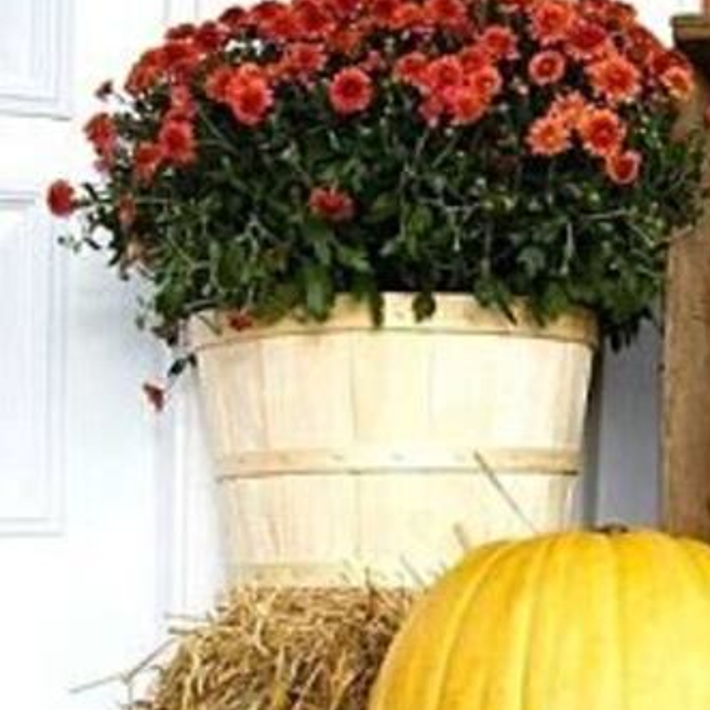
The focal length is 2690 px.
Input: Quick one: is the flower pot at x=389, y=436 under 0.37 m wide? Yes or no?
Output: yes
